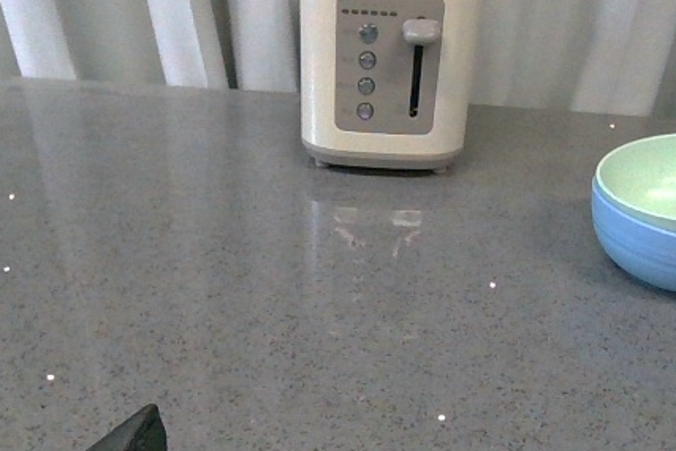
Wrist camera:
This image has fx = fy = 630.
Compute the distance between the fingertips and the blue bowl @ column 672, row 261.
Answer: 34.2 centimeters
